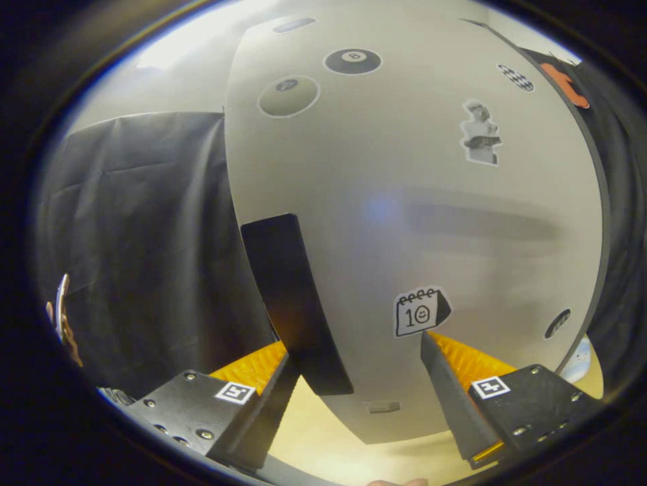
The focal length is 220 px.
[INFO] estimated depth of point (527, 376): 4.7 cm
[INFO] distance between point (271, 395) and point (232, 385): 2.0 cm
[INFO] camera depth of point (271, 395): 8.1 cm
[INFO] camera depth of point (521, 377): 4.9 cm
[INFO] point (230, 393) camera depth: 7.0 cm
